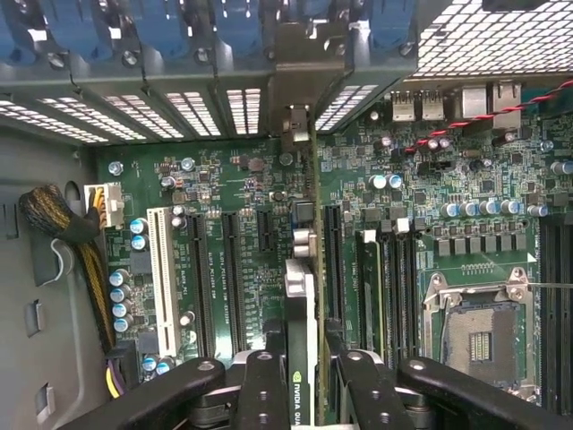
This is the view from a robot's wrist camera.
Query: Could you figure out which of the bare processor socket located at (479,336) and pixel (47,146) is farther away?
Result: the bare processor socket located at (479,336)
Query: how far away is the motherboard located at (225,179) from the camera in this shot
Report lengths in m.
Result: about 0.213 m
Query: Does pixel (23,66) lie farther from the camera than pixel (139,341)?
Result: nope
Query: What distance separates pixel (133,312) from the camera? Report lengths in m.
Result: about 0.210 m
Query: If you stretched a string from the motherboard located at (225,179) straight to the bare processor socket located at (479,336), how long would it be? Report lengths in m.
Result: about 0.194 m
Query: Along the viewing direction, how far away is pixel (389,349)? Report lengths in m.
Result: about 0.225 m
Query: Pixel (497,149) is less than 0.4 m from camera, true?
Result: yep
